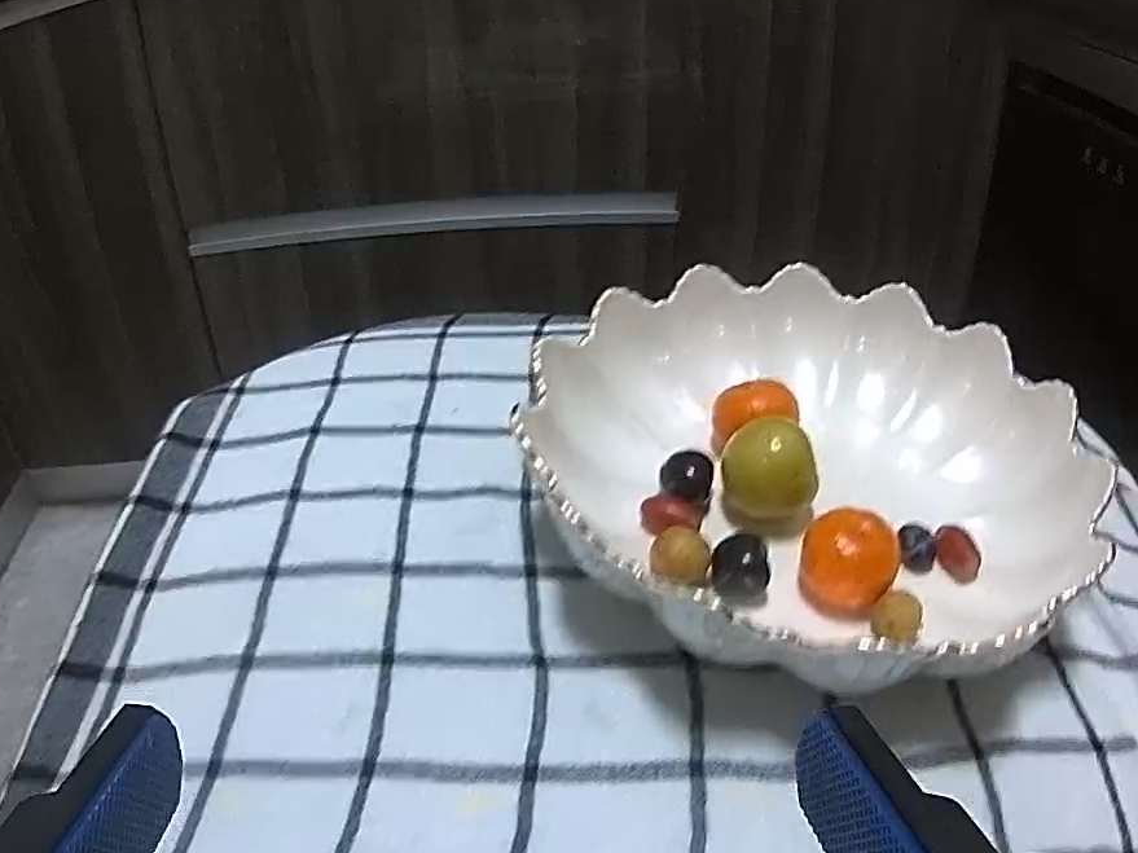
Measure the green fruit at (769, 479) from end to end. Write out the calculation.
True span ≈ 4.6 cm
Edges: (757, 418), (777, 519)
Apparent span = √((777 − 757)² + (519 − 418)²) = 103 px
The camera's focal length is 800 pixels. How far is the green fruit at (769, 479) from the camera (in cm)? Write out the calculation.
Depth = focal length × true span / apparent span = 800 × 4.6 / 103 = 35.7 cm
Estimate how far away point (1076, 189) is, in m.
0.618
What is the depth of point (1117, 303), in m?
0.590
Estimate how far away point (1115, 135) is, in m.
0.533
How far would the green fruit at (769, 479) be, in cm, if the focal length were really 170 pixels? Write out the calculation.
Depth = focal length × true span / apparent span = 170 × 4.6 / 103 = 7.6 cm
